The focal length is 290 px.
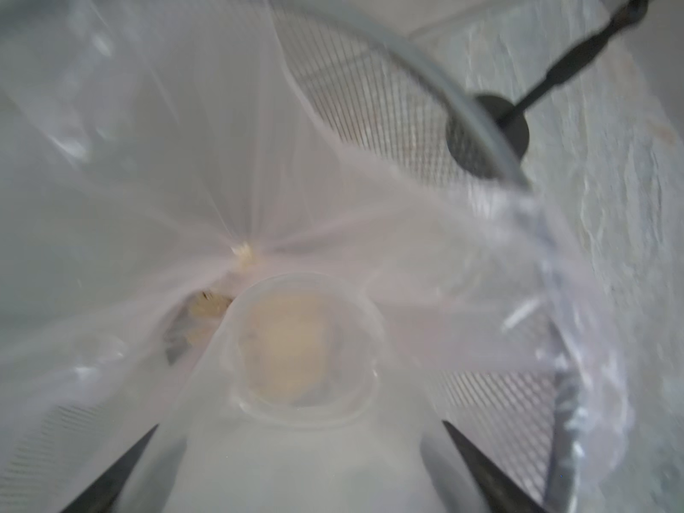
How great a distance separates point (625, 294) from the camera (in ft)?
1.511

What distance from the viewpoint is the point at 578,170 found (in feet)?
1.553

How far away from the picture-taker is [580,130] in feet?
1.588

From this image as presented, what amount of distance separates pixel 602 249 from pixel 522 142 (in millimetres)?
184

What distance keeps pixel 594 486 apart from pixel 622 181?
40.1 cm

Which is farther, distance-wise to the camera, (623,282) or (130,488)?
(623,282)

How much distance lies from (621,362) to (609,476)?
0.141 metres

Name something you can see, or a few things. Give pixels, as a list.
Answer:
- tipped jar (306, 411)

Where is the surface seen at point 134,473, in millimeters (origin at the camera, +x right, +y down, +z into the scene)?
(-50, 49, 61)

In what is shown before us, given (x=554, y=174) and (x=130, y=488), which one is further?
(x=554, y=174)

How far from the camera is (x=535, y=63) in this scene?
48.4 cm

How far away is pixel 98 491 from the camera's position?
5.4 cm

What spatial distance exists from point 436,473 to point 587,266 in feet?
1.566

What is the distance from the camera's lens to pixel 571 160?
47.3 centimetres

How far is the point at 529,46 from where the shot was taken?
487 mm

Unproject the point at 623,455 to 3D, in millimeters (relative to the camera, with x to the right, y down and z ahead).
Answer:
(374, 252, 432)

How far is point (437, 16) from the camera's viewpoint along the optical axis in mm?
453
